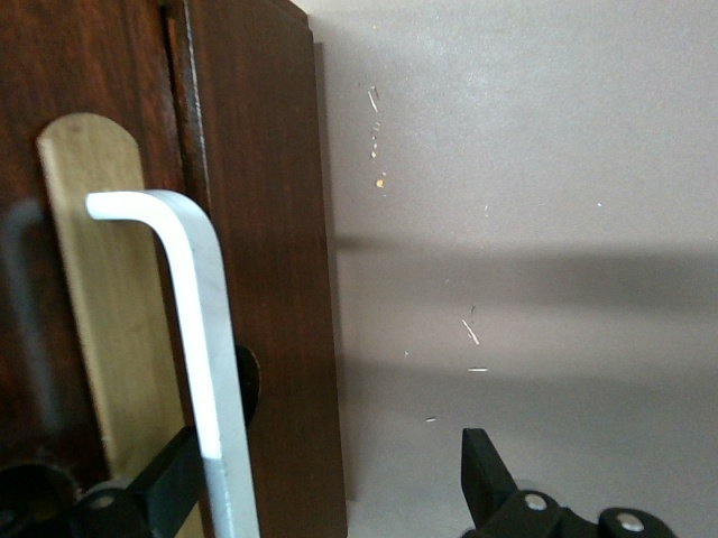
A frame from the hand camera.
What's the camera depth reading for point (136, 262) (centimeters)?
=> 12.9 cm
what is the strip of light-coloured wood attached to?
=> the dark brown wooden door
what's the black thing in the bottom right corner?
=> it's one of the gripper's black fingers, with silver screws in it.
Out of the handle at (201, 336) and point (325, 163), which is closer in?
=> The handle at (201, 336)
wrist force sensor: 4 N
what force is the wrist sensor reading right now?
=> 4 N
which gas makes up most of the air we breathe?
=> nitrogen
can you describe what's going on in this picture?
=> a dark brown wooden cabinet or door with a white handle and a pale wood strip fills the left side. to the right is a plain grey wall with chips and scratches on it. black gripper fingers poke in along the bottom edge.
